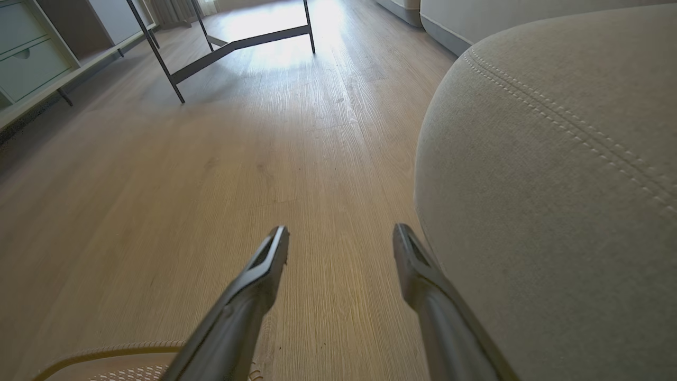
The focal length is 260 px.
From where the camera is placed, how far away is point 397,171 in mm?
641

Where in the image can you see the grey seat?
(555,184)

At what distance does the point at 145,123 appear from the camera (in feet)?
3.509

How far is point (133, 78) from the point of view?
5.095 feet

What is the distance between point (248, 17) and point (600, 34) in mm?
2767

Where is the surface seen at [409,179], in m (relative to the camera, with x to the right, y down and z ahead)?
(0.166, -0.022, 0.614)

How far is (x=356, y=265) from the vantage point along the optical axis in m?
0.478

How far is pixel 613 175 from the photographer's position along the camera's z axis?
12.5 centimetres

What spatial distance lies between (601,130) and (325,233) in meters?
0.455

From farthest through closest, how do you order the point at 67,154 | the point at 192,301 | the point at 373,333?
the point at 67,154, the point at 192,301, the point at 373,333

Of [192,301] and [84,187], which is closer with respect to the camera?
[192,301]

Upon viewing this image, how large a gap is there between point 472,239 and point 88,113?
178.4 centimetres

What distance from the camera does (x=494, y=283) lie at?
0.206 meters

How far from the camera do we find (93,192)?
77.3 centimetres

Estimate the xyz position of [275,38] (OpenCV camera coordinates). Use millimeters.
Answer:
(-315, -745, 1289)

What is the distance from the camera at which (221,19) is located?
2.470m

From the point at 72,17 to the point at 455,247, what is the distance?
2202mm

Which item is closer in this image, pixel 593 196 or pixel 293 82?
pixel 593 196
